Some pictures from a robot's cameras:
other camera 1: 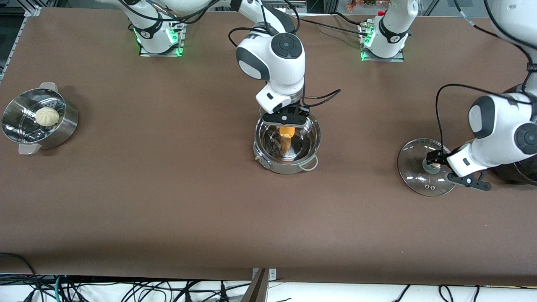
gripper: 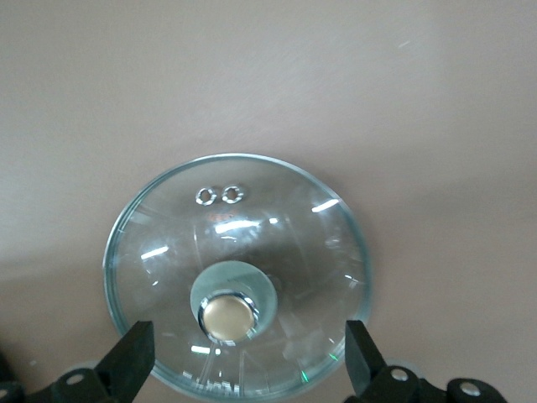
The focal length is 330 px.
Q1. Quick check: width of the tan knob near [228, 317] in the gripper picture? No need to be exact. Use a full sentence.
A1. The real-world width of the tan knob near [228, 317] in the gripper picture is close to 4 centimeters.

